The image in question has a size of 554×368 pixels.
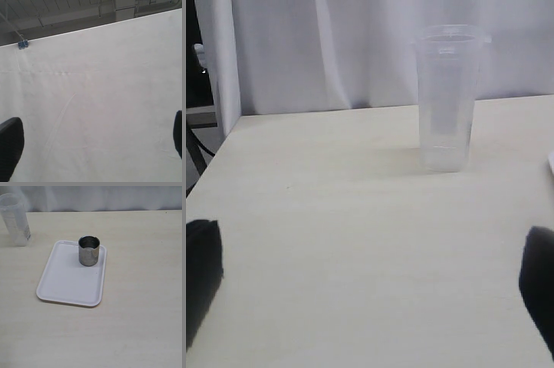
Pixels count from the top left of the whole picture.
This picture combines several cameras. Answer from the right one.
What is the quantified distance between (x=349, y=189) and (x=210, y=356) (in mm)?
230

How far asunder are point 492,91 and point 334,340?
0.528 metres

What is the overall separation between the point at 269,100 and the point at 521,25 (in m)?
0.443

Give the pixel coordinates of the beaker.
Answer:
[447, 98]

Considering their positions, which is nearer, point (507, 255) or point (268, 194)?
point (507, 255)

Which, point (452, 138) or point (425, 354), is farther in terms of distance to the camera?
point (452, 138)

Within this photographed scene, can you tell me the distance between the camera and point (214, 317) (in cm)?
33.1

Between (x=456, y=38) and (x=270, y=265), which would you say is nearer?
(x=270, y=265)

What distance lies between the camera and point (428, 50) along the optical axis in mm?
403

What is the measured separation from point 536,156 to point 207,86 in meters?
0.636

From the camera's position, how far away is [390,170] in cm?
49.8

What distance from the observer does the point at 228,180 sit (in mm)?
507

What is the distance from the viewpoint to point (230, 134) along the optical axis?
0.620 metres

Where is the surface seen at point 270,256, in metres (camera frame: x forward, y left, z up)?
(0.385, 0.100, -0.072)

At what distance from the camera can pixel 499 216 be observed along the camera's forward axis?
1.339ft

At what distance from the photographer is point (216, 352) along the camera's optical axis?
0.304m

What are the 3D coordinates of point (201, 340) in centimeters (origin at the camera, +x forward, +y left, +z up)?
(31.4, 13.5, -12.5)

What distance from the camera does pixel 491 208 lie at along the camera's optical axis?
16.58 inches
